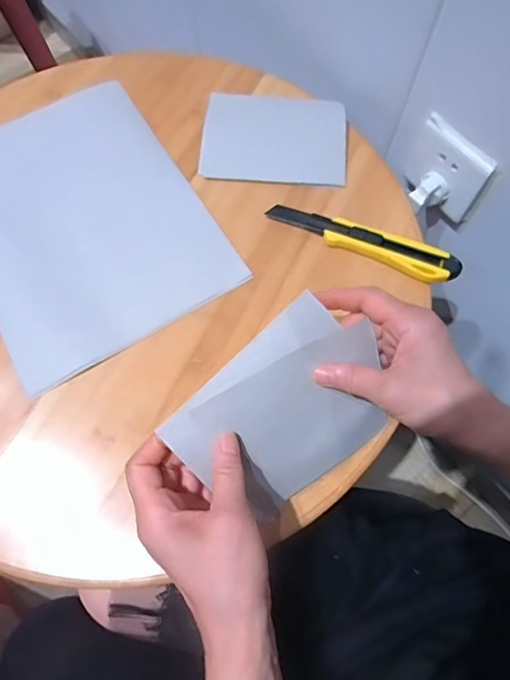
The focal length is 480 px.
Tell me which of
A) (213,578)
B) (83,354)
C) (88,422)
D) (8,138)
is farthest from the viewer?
(8,138)

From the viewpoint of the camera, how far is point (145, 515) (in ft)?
0.987

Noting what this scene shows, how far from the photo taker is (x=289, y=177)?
0.516m

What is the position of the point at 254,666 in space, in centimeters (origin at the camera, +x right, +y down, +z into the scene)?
(0.0, 18.7, 27.2)

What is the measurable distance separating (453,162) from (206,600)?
0.455 metres

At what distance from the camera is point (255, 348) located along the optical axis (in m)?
0.345

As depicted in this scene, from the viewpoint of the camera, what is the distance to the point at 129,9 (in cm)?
86.7

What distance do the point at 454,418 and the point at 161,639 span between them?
0.301 m

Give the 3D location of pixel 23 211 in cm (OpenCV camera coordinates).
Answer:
(-24.1, -13.3, 49.3)

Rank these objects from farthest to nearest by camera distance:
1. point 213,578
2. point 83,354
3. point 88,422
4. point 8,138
point 8,138
point 83,354
point 88,422
point 213,578

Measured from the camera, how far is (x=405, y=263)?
46.1 centimetres

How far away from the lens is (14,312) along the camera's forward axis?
458 mm

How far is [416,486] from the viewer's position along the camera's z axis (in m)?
0.904

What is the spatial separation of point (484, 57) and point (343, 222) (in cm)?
19.2

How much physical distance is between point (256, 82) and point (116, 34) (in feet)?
1.990

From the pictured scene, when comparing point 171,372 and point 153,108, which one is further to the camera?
point 153,108

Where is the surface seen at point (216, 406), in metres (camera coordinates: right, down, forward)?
(-0.027, 0.046, 0.333)

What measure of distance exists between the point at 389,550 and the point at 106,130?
1.719 feet

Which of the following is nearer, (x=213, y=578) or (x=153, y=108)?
(x=213, y=578)

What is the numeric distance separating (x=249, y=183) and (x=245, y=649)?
41.5cm

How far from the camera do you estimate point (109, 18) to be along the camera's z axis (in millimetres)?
975

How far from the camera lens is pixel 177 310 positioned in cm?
47.4

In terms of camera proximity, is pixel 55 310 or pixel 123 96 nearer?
pixel 55 310
